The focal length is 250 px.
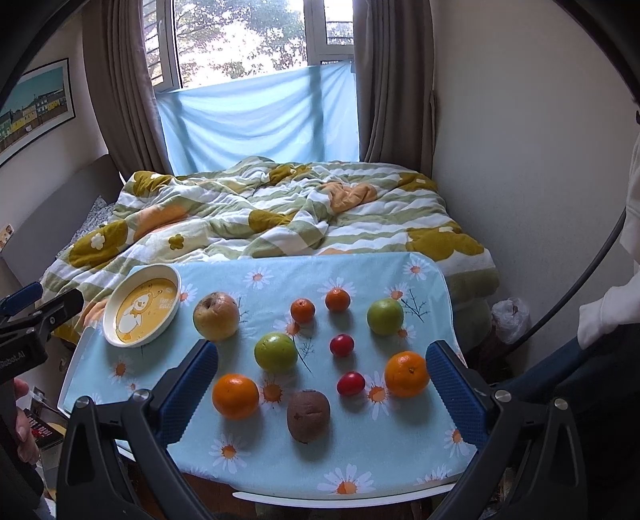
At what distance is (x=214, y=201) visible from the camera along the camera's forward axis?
3.248 ft

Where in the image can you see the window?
[240, 40]

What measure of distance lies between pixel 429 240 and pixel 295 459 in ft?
2.005

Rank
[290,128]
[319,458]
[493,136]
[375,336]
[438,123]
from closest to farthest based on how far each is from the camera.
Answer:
[319,458], [375,336], [493,136], [438,123], [290,128]

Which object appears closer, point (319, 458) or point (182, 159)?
point (319, 458)

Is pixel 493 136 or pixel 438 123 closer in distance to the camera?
pixel 493 136

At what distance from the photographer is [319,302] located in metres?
0.396

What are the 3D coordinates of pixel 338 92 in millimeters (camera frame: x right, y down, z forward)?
(109, -1113, 1206)

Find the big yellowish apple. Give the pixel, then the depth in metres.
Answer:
(216, 316), 0.312 metres

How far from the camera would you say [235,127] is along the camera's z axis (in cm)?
132.7

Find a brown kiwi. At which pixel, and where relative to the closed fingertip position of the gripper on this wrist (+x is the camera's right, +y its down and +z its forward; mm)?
(308, 416), offset (-14, 120, 108)

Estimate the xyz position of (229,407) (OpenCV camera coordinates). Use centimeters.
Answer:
(-10.5, 15.3, 23.7)

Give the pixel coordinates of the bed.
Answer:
(280, 208)

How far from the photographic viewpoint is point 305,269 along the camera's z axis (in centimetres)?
45.3

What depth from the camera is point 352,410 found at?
0.887 ft

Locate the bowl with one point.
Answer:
[120, 340]

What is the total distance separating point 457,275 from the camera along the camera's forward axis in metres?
0.545

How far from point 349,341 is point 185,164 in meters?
1.768

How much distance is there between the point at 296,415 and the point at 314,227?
0.622 metres

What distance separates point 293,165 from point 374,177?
48.2 cm

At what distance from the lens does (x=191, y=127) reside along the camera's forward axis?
1277mm

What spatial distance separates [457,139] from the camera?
91.0 cm
